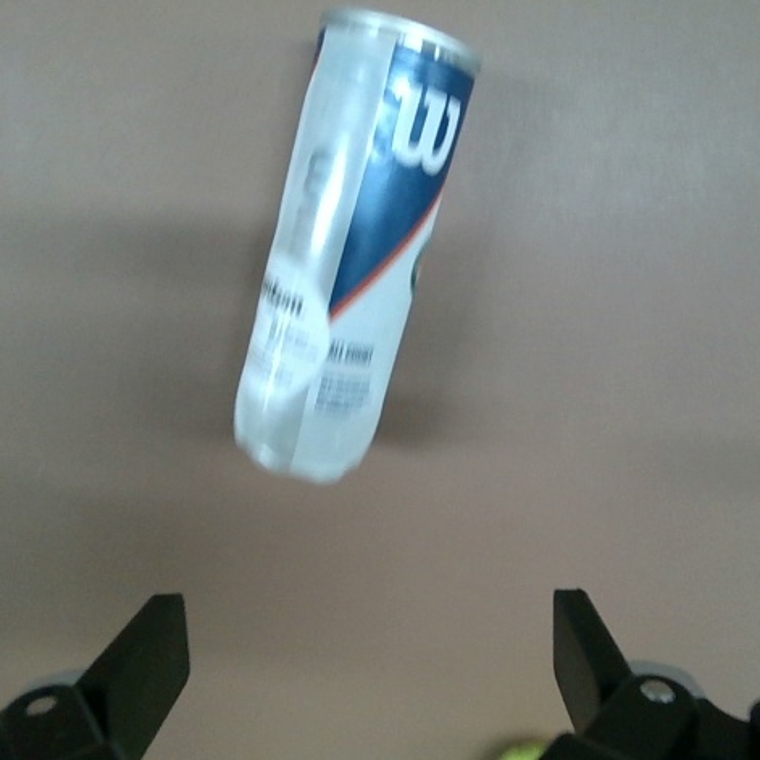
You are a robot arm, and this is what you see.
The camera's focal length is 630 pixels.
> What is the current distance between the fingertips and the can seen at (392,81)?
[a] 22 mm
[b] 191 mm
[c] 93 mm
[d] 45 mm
b
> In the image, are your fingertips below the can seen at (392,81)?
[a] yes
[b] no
a
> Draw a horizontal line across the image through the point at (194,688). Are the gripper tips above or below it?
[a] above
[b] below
a
